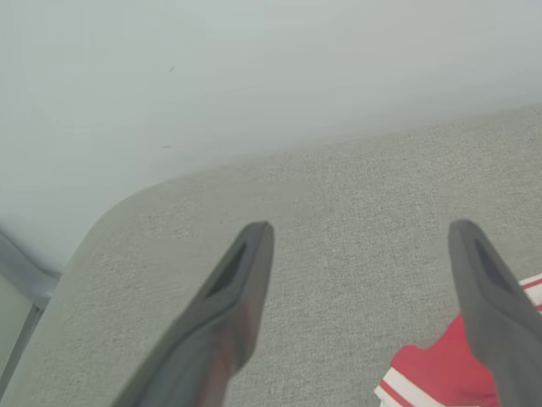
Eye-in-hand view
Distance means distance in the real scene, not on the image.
The point at column 28, row 96 lies at a distance from the point at column 256, row 85 of about 307 millimeters.
The camera depth at the point at column 497, row 190 is 336 millimeters.
Seen from the camera, the point at column 22, row 265 lies at a depth of 891 millimeters.
The distance from the camera to the point at column 183, row 238 comes out to 426 millimeters.
The image puts the point at column 420, row 203 at a depth of 353 millimeters.
From the point at column 183, row 238 to the point at column 420, row 203 it is 213 millimeters.
The camera's distance to the point at column 53, row 223 is greater than its distance to the point at column 28, row 96 by 172 millimeters.
The straight-line distance between the point at column 497, row 190 and the point at column 22, row 265 is 837 millimeters.
